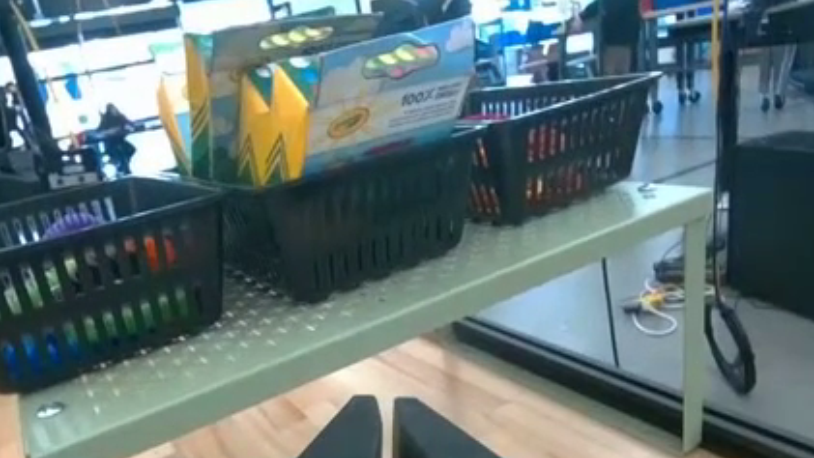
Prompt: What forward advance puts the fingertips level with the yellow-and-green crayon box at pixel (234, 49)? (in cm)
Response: 17

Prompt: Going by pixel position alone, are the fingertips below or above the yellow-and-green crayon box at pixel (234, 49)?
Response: below

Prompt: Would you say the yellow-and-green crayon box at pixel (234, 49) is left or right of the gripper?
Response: left

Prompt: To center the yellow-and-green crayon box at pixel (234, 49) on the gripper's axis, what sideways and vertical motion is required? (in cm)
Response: 5 to the left, 7 up

